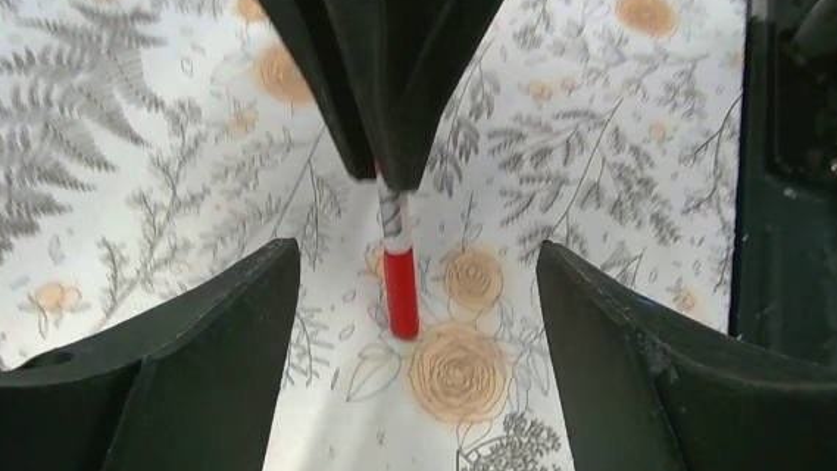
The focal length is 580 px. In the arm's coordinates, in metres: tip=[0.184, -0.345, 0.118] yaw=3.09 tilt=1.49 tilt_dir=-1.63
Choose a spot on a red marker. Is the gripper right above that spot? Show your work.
Red marker: at (394, 206)
Spot straight below the gripper: (389, 368)
Gap right in the picture ≈ -0.004 m
Gap up in the picture ≈ 0.037 m
Picture right, in the arm's axes = (cos(yaw), sin(yaw)) = (cos(3.09), sin(3.09)) = (-0.999, 0.052)
Picture up, in the arm's axes = (-sin(yaw), cos(yaw)) = (-0.052, -0.999)
Move = gap right × picture right + gap up × picture up = -0.004 × (-0.999, 0.052) + 0.037 × (-0.052, -0.999) = (0.002, -0.037) m
Goal = tip + move = (0.184, -0.345) + (0.002, -0.037) = (0.186, -0.382) m
Distance to move = √(0.002² + (-0.037)²) = 0.037 m
Lined up (within 0.02 m)? 0.037 ≥ 0.02, so no
